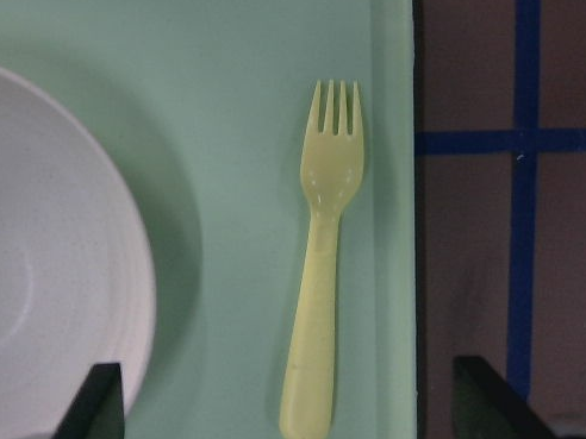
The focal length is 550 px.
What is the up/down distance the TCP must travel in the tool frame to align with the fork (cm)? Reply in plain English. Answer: Looks like 6 cm up.
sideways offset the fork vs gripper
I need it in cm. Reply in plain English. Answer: 2 cm right, roughly.
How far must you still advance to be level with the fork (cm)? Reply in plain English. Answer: About 7 cm, forward only.
